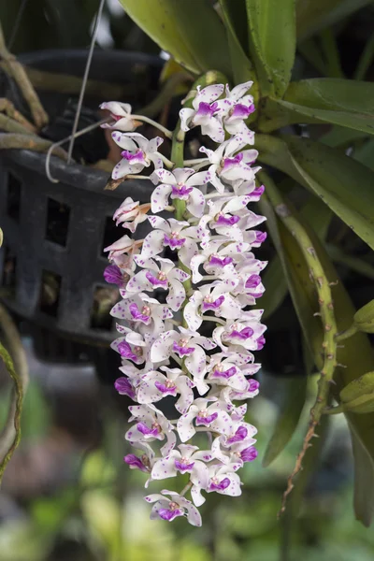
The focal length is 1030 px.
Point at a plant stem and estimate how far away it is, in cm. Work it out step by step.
Pixel: (323, 312)
Edge pixels: (262, 172), (284, 509)
Apparent size = sqrt((284 - 262)^2 + (509 - 172)^2) = 338 px
Actual size: about 19.0 cm
Depth = focal length * actual size / apparent size = 1030 * 19.0 / 338 = 57.9 cm
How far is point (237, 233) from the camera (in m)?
0.510
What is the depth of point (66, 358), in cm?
81.2
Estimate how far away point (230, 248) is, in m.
0.512
